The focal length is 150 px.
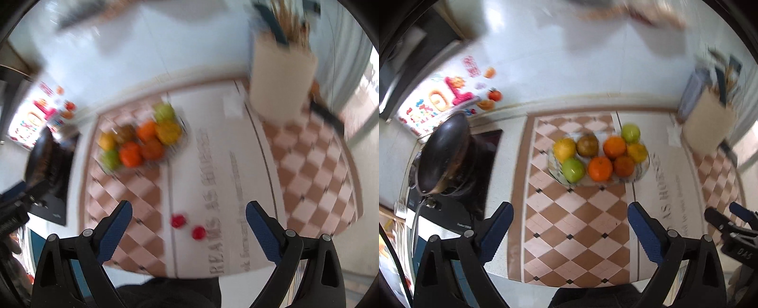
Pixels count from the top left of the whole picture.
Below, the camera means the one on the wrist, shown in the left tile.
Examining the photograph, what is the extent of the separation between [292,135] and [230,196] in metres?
0.23

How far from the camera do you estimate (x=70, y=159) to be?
46.2 cm

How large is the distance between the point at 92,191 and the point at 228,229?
15.54 inches

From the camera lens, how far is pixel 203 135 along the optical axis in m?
0.36

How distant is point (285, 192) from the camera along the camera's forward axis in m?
0.26

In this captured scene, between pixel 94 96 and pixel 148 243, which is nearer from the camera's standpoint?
pixel 148 243

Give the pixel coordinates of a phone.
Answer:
(327, 118)

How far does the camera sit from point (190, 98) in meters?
0.42

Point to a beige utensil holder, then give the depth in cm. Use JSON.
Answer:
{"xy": [281, 78], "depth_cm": 20.9}

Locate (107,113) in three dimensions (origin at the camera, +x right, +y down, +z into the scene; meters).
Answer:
(-0.322, -0.191, 0.499)

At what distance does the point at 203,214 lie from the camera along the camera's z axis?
28.7 centimetres

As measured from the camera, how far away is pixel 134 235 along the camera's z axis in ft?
0.98

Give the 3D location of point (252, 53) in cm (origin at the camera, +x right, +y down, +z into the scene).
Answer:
(20.4, -34.8, 34.3)

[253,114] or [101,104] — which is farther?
[101,104]

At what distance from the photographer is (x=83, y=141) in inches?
18.84

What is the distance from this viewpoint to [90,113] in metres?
0.50

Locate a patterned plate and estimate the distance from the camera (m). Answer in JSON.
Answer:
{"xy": [182, 140], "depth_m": 0.342}

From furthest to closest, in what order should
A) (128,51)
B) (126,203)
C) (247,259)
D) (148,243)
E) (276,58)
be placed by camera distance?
(128,51)
(148,243)
(247,259)
(276,58)
(126,203)

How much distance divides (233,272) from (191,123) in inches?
14.67

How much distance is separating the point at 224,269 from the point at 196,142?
0.978 ft
